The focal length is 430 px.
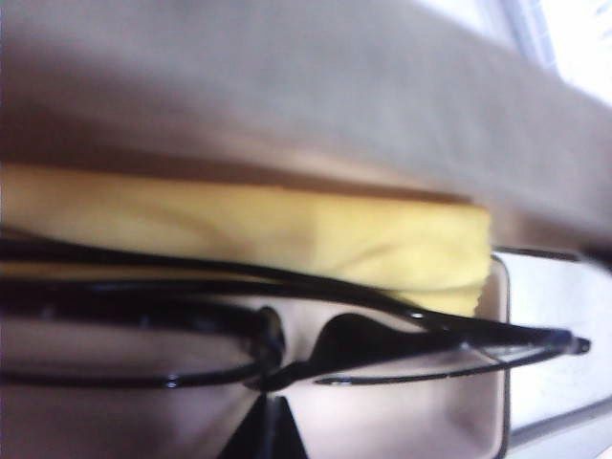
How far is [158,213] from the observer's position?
0.316ft

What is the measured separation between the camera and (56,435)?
9.7 cm

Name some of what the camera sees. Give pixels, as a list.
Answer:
- glasses (286, 348)
- yellow cloth (286, 229)

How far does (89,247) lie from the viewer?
0.092m

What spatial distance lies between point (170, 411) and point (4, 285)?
0.049 m

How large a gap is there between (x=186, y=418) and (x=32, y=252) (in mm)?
55

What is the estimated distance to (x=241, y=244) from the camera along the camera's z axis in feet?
0.349

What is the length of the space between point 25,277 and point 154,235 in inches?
1.01

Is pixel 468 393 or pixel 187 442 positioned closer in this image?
pixel 187 442

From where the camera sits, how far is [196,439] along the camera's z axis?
114 mm

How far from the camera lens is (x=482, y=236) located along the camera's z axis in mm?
146

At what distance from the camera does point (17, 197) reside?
0.279 feet

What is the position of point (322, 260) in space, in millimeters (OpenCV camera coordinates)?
(2, 8, 120)

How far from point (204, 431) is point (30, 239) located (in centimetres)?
6.4

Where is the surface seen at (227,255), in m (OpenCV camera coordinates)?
(-0.021, 0.006, 0.106)

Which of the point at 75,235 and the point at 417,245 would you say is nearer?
the point at 75,235

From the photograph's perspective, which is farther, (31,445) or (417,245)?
(417,245)

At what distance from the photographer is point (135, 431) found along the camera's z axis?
0.106 meters
